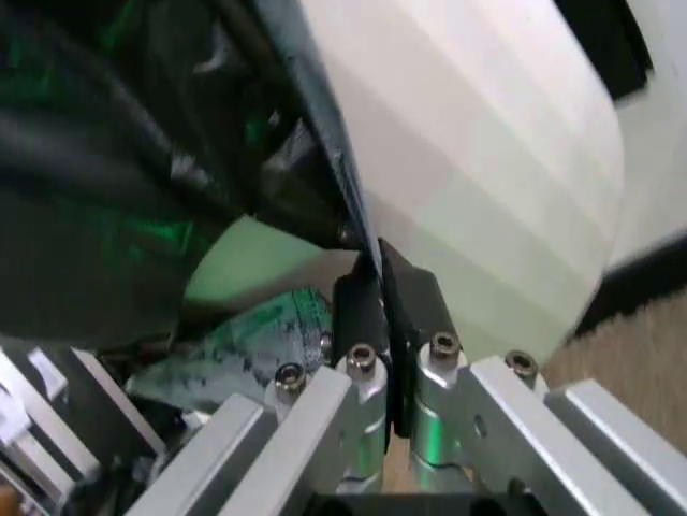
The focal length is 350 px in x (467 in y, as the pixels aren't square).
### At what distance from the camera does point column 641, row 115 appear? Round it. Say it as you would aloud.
Thirteen inches.

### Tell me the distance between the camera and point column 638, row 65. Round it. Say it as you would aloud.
Eleven inches.

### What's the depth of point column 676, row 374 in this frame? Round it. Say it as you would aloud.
Thirteen inches.

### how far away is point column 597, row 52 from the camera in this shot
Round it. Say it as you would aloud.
Eleven inches.

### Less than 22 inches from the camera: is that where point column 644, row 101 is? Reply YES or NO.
YES.

